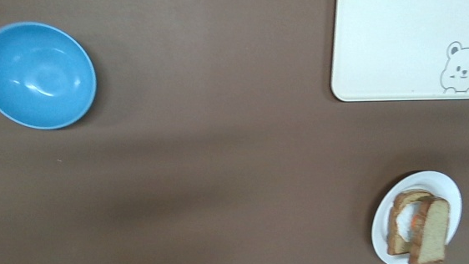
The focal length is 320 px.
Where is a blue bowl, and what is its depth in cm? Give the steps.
Pixel: (35, 73)
Endpoints: (0, 111), (73, 39)
Size in pixels = sqrt((73 - 0)^2 + (111 - 39)^2) = 103 px
True size: about 13.6 cm
Depth = focal length * true size / size in pixels = 320 * 13.6 / 103 = 42.3 cm
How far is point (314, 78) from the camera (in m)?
0.57
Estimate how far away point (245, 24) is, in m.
0.52
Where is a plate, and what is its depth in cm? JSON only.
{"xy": [438, 183], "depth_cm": 67.4}
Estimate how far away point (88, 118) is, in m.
0.49
